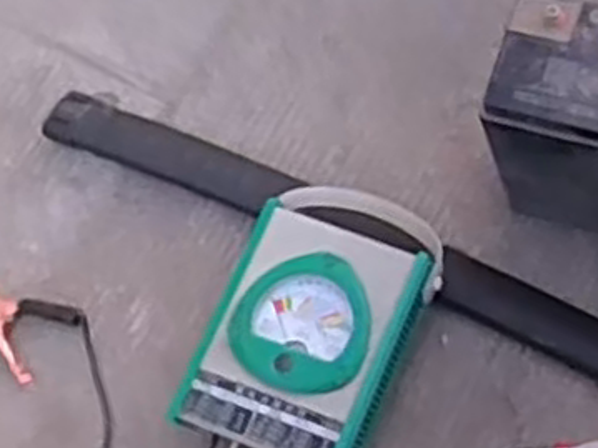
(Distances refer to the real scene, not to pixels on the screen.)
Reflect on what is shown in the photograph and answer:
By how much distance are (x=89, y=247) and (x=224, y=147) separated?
11.0cm

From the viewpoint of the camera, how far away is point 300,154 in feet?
2.517

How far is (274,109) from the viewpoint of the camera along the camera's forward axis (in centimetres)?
78.2

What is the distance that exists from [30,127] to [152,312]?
16.7 cm

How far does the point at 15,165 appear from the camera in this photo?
81.6cm

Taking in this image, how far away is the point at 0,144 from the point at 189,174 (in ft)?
0.468

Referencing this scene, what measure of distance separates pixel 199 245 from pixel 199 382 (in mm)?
126

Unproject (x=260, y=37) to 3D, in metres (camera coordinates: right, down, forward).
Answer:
(-0.024, -0.131, 0.802)

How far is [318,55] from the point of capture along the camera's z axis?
2.567 ft

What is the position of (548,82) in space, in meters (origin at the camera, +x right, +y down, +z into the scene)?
(0.126, -0.073, 0.548)

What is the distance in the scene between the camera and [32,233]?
794mm

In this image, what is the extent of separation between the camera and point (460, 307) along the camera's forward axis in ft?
2.249

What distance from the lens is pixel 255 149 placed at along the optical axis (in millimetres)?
779

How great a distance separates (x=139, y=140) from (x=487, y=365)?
281 mm

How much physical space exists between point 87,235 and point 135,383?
0.109 meters

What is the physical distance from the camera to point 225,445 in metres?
0.663

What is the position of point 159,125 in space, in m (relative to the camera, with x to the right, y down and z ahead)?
(-0.090, -0.066, 0.780)

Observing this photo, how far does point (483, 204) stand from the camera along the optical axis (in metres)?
0.714
